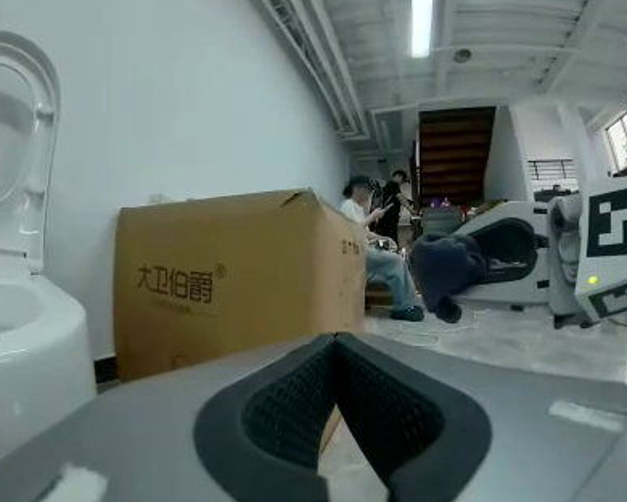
In terms of distance to the camera, between the surface at [377, 309] and the surface at [553, 182] the larger belongs to the surface at [553, 182].
Of the surface at [385, 303] and the surface at [354, 243], the one sitting further away is the surface at [385, 303].
Between the surface at [208, 57] and the surface at [513, 182], the one closer to the camera is the surface at [208, 57].
